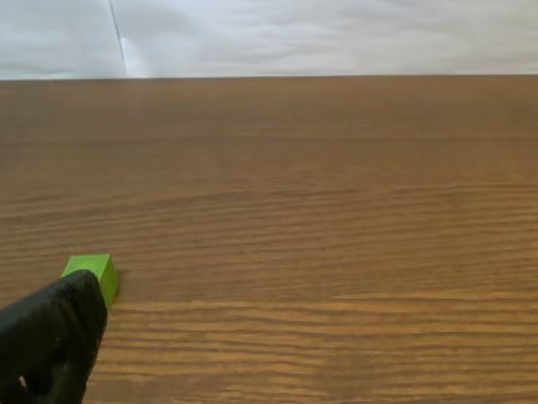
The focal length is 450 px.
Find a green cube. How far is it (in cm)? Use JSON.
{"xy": [83, 260], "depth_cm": 30.3}
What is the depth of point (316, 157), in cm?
46.0
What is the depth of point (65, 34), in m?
0.581
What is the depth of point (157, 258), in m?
0.342
